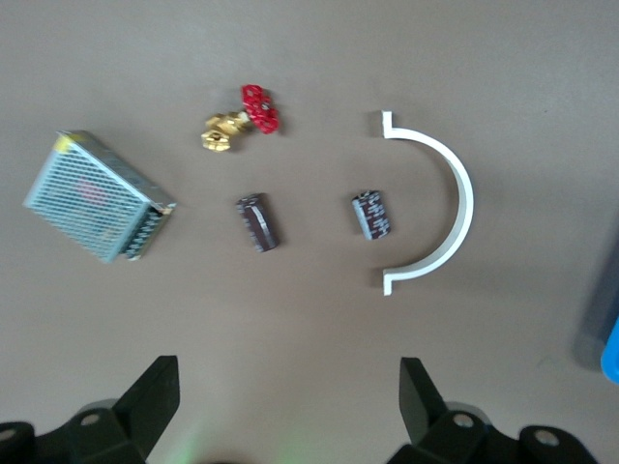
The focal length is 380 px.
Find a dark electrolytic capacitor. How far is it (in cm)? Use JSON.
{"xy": [368, 205], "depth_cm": 39.2}
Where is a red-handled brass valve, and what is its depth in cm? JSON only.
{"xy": [258, 113], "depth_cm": 35.4}
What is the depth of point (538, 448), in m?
0.09
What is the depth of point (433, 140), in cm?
36.7
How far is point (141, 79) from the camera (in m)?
0.40
